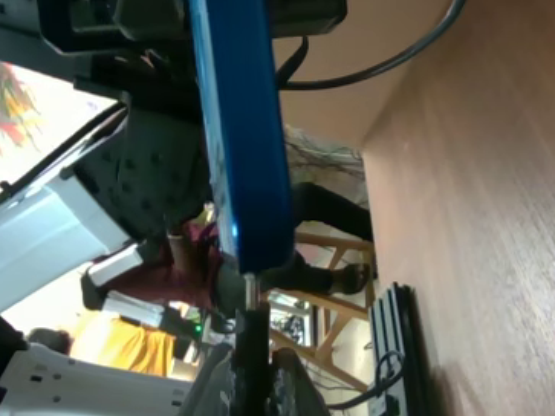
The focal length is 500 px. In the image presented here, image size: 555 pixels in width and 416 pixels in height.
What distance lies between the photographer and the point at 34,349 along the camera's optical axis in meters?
0.339

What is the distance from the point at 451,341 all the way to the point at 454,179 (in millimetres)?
176

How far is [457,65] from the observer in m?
0.614

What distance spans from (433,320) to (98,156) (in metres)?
0.392

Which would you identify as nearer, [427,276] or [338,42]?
[427,276]

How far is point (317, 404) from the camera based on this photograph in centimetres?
7.0

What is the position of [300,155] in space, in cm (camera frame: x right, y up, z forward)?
(11.2, 26.6, 248.5)

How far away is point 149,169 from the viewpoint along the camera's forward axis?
0.238 meters

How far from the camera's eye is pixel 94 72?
22.1 cm

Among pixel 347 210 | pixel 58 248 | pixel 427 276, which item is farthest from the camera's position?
pixel 347 210

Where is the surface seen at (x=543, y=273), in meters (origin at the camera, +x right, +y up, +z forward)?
(0.205, -0.050, 0.390)

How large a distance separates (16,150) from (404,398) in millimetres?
2991

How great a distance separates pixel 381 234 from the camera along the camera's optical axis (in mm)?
691

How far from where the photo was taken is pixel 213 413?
69 mm

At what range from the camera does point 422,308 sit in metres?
0.536

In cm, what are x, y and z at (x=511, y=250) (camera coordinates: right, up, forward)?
(20.0, -3.6, 43.1)

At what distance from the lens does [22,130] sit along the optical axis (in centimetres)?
280.8

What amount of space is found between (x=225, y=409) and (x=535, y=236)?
0.399 metres

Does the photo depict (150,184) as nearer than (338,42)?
Yes

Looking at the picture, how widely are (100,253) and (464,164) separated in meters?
0.412

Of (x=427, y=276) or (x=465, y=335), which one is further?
(x=427, y=276)

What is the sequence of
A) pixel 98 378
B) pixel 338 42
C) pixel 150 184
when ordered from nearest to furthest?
pixel 150 184 < pixel 98 378 < pixel 338 42

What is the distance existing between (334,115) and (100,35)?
0.669m
